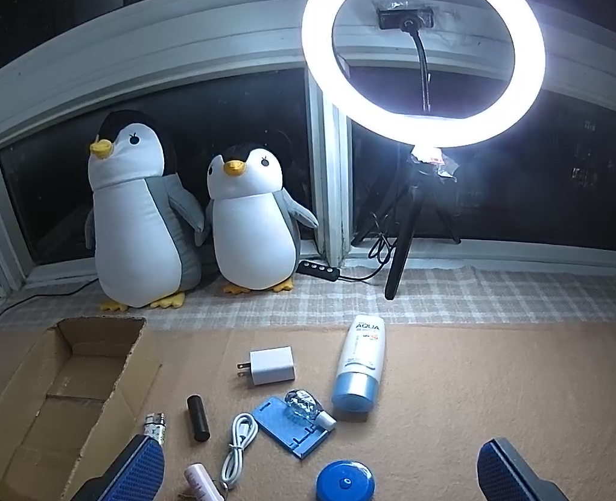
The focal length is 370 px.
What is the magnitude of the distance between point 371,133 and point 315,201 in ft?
0.447

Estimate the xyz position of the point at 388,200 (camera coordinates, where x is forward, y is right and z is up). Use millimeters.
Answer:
(540, 117, 77)

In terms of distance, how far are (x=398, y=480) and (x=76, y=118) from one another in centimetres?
71.8

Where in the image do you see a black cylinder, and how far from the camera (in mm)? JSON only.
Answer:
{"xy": [198, 418], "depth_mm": 333}

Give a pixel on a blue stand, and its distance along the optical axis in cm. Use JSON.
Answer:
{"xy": [292, 427], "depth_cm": 32.9}

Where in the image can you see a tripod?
(423, 45)

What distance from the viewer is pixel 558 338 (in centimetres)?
41.4

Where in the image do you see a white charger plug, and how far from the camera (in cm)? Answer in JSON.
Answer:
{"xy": [271, 366], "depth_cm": 38.2}

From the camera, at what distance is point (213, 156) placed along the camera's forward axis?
22.92 inches

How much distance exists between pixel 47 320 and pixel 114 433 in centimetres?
37.1

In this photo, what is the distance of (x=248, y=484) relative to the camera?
27.8cm

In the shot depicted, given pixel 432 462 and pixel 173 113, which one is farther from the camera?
pixel 173 113

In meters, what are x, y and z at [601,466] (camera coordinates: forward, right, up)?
(0.238, 0.300, -0.197)

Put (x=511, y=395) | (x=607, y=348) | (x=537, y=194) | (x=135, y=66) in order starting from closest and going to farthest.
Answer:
(x=511, y=395) < (x=607, y=348) < (x=135, y=66) < (x=537, y=194)

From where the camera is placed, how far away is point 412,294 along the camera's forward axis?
525 millimetres

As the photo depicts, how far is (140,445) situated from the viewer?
0.089 metres

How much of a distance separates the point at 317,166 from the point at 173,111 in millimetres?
249

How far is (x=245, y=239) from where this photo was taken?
504mm

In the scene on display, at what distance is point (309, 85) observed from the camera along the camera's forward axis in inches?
19.38

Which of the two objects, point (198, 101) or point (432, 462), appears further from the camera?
point (198, 101)

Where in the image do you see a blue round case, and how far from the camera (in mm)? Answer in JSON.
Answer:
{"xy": [345, 486], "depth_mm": 260}

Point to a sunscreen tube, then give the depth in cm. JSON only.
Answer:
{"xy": [361, 362], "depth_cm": 37.1}

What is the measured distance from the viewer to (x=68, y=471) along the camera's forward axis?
0.913 ft
